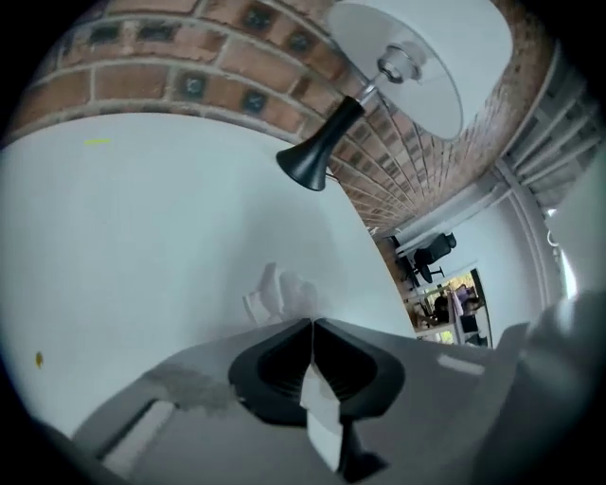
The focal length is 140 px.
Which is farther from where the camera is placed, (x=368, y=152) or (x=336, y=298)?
(x=368, y=152)

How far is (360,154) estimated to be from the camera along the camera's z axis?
372 millimetres

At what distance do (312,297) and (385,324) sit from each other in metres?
0.124

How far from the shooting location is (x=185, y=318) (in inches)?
2.41

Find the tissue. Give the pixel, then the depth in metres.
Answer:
(276, 293), 0.104 metres

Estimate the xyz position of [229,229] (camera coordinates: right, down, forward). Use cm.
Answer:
(-6.1, -1.3, 10.5)

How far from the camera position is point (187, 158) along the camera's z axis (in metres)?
0.106

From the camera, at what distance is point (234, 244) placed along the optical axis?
10.2 centimetres

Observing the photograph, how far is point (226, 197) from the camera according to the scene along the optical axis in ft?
0.380

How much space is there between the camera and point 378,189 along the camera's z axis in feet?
2.037

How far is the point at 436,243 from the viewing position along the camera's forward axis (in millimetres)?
1993

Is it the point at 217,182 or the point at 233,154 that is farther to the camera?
the point at 233,154

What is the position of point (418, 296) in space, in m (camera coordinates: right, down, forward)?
(1.946, 0.881, 2.041)

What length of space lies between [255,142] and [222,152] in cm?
7.4

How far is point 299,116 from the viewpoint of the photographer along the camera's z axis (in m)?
0.217

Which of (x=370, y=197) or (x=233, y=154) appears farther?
(x=370, y=197)

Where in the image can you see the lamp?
[398, 58]

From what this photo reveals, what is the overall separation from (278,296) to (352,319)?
0.085 m

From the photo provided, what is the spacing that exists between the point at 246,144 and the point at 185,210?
0.148 meters
